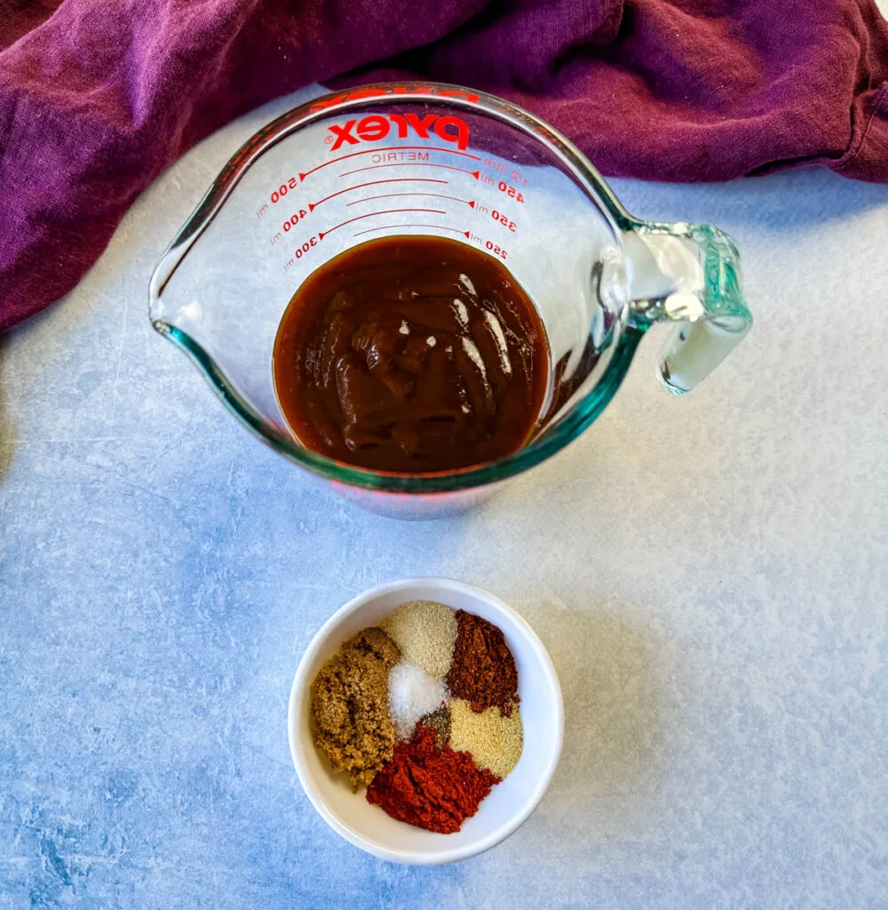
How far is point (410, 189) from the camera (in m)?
0.257
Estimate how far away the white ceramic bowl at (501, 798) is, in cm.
27.9
